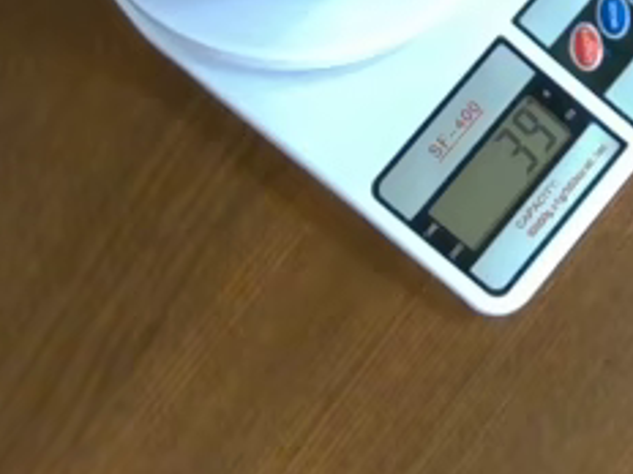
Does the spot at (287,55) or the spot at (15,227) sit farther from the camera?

The spot at (15,227) is the more distant one.

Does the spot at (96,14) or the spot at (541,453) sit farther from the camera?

The spot at (96,14) is the more distant one.

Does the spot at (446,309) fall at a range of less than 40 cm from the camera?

yes

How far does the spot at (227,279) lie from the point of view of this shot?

Somewhere near 31.3 cm.

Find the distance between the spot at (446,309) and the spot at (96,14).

About 16.3 cm.

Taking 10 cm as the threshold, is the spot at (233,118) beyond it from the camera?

yes

